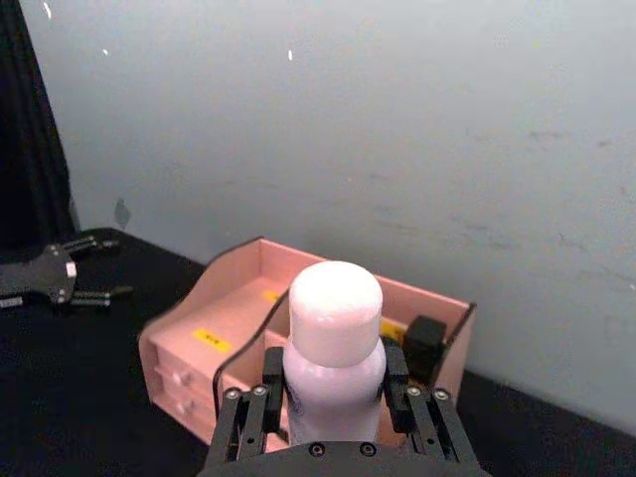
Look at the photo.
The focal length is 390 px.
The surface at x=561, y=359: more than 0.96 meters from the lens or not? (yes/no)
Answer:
No
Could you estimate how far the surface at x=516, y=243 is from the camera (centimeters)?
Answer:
~42 centimeters
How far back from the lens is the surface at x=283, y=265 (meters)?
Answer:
~0.50 meters
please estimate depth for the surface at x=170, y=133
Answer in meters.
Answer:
~0.69 meters
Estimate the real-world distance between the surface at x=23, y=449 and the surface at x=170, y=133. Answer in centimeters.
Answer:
~50 centimeters
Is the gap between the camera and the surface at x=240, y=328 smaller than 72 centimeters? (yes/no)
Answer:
Yes
